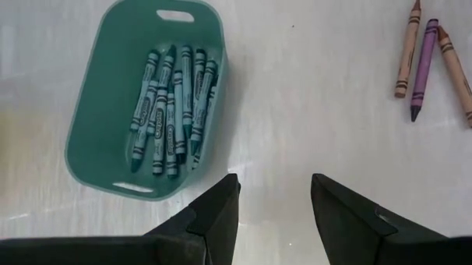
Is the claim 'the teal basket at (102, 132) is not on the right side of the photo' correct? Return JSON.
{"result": "yes"}

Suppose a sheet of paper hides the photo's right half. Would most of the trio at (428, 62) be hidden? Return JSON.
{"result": "yes"}

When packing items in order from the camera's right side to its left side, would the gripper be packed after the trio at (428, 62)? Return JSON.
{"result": "yes"}

